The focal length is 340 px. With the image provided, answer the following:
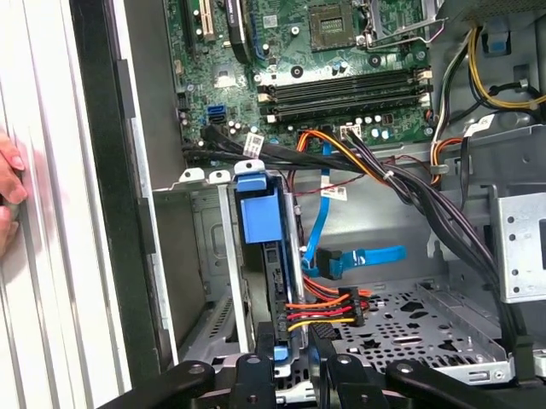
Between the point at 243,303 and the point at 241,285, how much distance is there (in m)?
0.01

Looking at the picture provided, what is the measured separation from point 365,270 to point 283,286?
6.93 inches

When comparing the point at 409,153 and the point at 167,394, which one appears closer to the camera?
the point at 167,394

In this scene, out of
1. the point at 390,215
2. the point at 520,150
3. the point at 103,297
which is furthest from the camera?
the point at 103,297

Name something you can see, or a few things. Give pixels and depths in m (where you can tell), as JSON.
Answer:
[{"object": "disk", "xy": [258, 220], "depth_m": 0.196}, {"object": "perforated case floor", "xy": [409, 319], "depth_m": 0.278}, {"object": "blue flat data cable", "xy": [337, 258]}]

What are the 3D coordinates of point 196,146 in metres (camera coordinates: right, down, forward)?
(-0.066, -0.055, 0.301)

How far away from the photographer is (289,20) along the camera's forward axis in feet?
1.06

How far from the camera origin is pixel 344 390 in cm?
9.3

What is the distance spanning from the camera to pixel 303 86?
0.32 meters

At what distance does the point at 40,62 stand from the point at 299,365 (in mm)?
394

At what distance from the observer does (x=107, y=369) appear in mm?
378

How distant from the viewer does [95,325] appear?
37.5 centimetres

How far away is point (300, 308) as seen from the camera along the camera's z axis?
0.20 metres

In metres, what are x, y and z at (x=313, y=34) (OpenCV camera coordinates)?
(0.041, -0.166, 0.322)

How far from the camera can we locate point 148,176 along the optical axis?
0.614ft

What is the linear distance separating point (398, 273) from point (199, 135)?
248 millimetres

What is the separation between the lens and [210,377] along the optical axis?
104 millimetres

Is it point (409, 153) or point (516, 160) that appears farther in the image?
point (409, 153)
